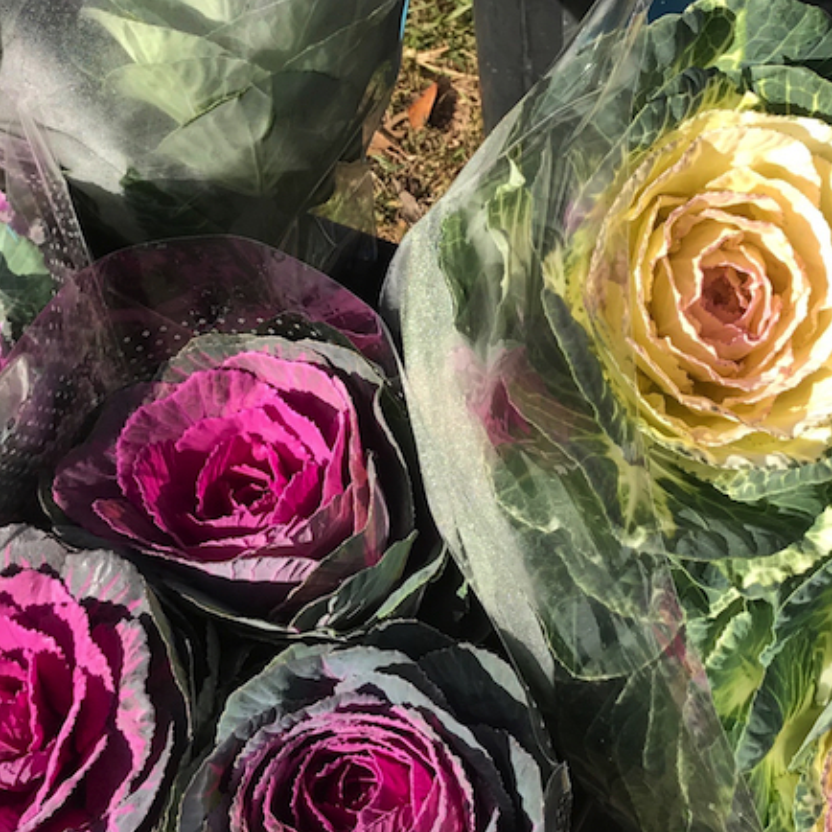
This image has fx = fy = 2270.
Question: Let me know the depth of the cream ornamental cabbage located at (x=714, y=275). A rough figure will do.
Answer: About 70 cm.

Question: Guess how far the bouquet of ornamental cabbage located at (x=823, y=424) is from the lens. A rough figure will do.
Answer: About 70 cm.

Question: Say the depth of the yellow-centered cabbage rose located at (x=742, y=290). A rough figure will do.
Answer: About 70 cm.

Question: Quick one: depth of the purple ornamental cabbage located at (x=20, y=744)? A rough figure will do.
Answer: About 72 cm.

